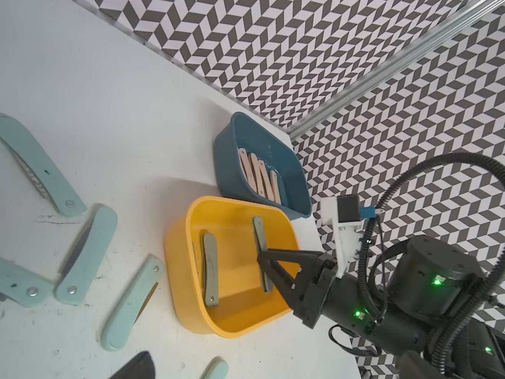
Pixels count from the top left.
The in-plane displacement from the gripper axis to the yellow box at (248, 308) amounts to 3cm left and 21cm down.
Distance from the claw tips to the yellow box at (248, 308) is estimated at 31cm.
